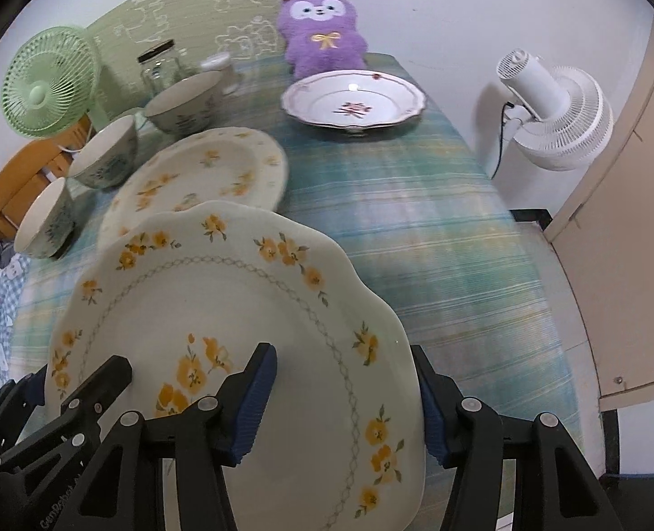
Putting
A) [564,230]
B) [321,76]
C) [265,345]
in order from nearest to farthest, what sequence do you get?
[265,345]
[321,76]
[564,230]

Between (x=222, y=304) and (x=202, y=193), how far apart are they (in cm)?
17.4

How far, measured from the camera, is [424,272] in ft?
0.662

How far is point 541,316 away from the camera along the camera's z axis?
173mm

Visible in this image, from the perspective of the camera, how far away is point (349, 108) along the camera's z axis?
319 mm

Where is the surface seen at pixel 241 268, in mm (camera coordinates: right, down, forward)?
(-42, 1, 134)

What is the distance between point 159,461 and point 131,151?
377 millimetres

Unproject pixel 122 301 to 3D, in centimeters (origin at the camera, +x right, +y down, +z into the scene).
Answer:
(-12.3, 2.0, 13.2)

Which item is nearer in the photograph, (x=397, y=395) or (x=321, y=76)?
(x=397, y=395)

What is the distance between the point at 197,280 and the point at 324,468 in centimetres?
11.1

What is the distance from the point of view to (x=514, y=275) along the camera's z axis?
19.3 cm

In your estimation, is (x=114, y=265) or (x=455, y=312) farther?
(x=455, y=312)

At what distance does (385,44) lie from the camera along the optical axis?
444mm

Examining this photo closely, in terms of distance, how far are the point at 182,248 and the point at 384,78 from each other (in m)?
0.353

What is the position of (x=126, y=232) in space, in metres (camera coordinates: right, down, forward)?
(-0.203, -0.036, 0.226)

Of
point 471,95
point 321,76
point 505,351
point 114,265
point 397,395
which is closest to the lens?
point 397,395

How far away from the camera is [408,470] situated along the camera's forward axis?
7.2cm

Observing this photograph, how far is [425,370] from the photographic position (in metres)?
0.089

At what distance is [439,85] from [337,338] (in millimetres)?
687

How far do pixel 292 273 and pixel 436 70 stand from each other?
653 millimetres

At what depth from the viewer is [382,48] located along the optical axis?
0.452 meters

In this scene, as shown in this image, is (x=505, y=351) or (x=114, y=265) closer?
(x=114, y=265)

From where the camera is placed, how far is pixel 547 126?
1.274ft
